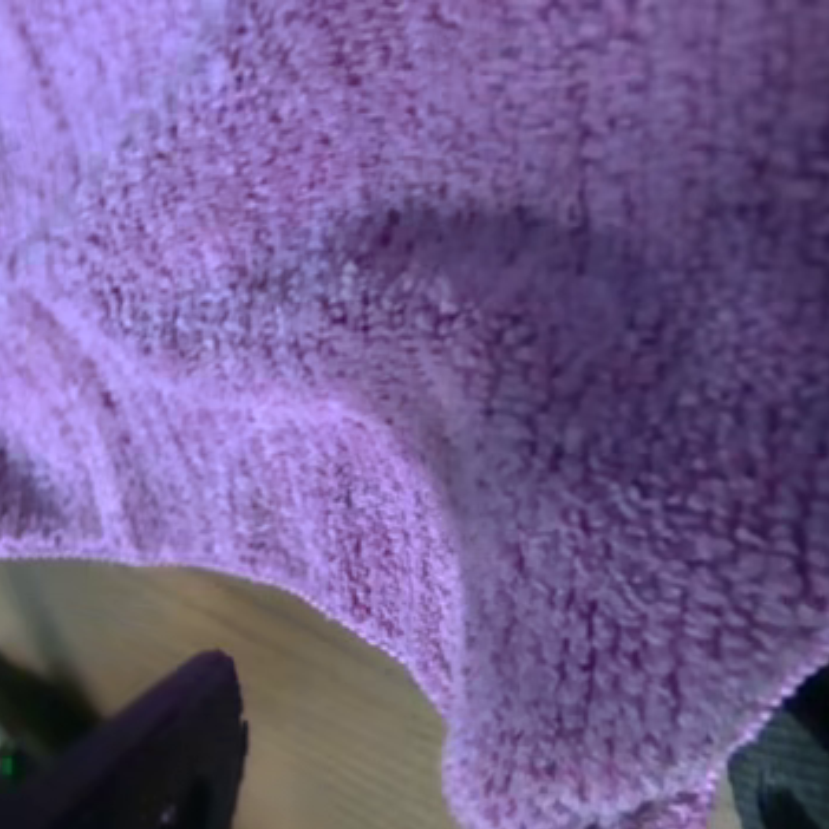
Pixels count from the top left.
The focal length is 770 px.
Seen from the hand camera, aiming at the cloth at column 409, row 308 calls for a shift up.
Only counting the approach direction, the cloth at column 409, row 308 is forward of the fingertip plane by 15 mm.
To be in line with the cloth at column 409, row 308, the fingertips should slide 7 mm left.
